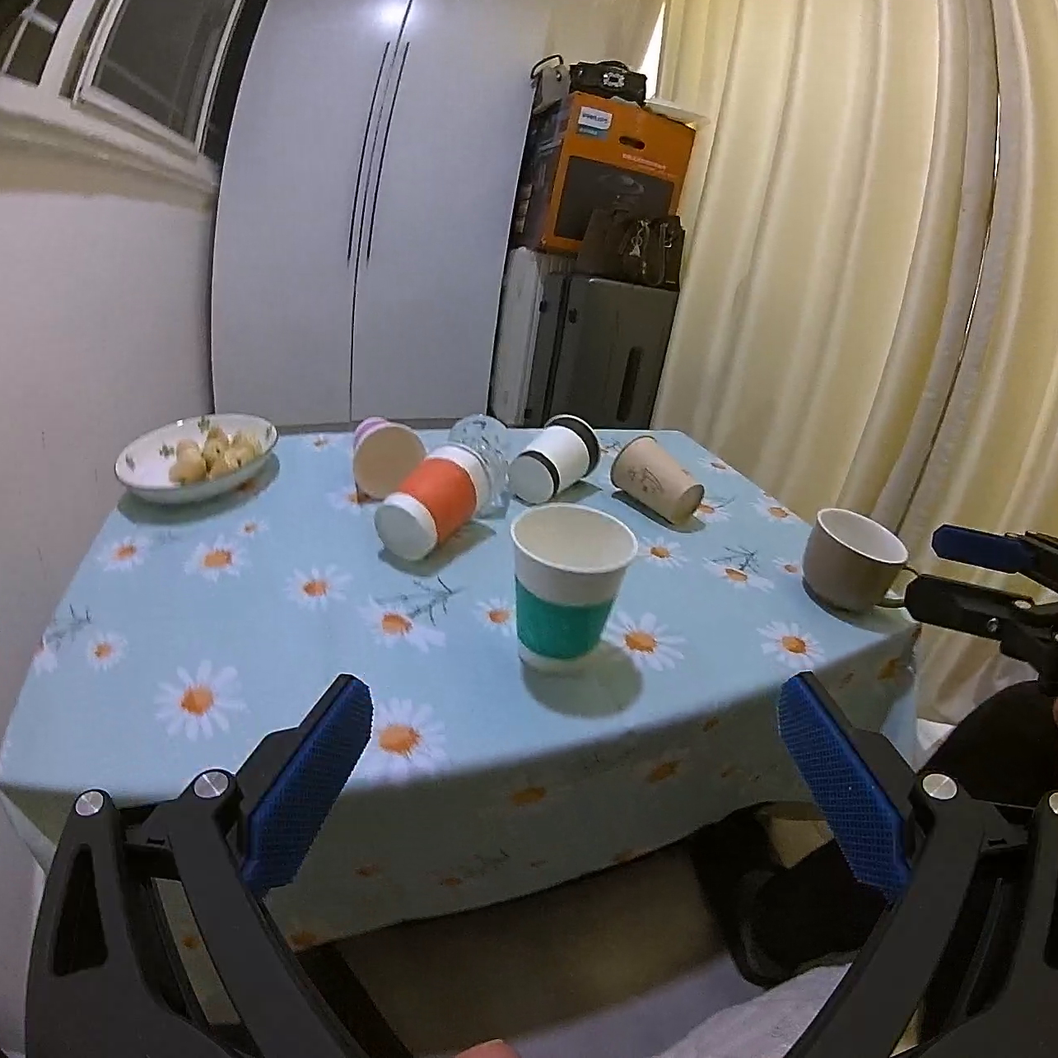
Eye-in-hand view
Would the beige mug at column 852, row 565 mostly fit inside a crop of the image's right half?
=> Yes
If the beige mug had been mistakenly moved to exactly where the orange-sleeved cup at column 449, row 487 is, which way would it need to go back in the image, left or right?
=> Right
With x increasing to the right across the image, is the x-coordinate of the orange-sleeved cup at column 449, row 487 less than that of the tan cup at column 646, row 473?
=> Yes
